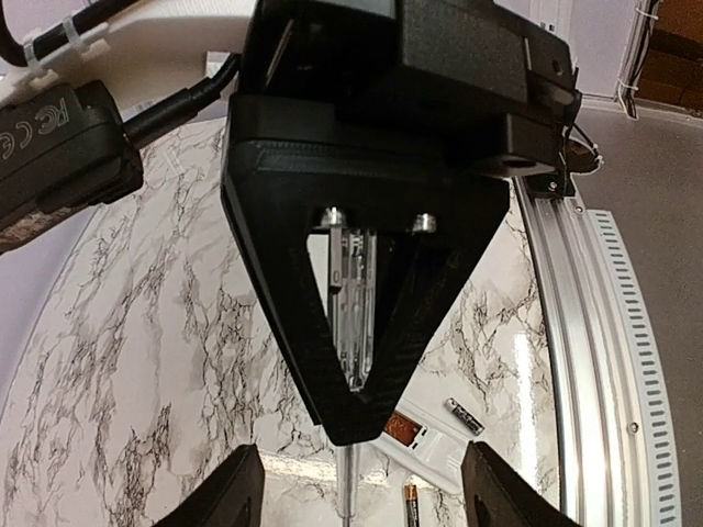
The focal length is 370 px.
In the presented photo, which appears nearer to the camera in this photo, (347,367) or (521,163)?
(521,163)

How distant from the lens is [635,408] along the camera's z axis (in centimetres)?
27.0

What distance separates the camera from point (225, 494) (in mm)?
67

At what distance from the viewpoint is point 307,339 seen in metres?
0.082

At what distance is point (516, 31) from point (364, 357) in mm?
84

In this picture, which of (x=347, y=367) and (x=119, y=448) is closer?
(x=347, y=367)

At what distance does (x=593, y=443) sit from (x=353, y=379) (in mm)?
299

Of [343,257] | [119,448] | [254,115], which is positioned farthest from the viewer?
[119,448]

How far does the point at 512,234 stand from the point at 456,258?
14.25 inches

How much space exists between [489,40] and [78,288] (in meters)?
0.613

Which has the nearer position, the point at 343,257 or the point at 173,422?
the point at 343,257

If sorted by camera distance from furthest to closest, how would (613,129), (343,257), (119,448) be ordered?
(613,129)
(119,448)
(343,257)

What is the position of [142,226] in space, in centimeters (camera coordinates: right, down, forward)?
(-33.9, -6.9, 51.3)

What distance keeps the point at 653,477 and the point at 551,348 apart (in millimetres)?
169

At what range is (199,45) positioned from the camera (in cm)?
6.5

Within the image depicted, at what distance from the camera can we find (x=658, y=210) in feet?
1.312

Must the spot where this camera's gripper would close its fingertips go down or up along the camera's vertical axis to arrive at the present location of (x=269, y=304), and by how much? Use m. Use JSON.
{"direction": "up", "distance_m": 0.046}

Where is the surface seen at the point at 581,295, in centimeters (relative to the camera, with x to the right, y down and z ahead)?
(24.1, 2.7, 35.1)

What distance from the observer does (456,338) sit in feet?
1.137

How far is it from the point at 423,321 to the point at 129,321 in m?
0.448

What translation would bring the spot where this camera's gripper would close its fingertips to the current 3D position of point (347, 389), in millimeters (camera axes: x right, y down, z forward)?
(-4, -23, -3)

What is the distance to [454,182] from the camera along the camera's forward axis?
0.256ft

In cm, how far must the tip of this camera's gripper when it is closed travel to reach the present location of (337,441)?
0.9

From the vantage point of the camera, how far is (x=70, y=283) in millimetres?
468

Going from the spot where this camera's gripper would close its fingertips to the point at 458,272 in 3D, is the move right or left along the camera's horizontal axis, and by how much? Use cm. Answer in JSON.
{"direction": "right", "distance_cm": 2.4}

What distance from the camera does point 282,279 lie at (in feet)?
0.243

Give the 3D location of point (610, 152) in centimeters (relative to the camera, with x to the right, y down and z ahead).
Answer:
(40.1, -18.9, 47.7)
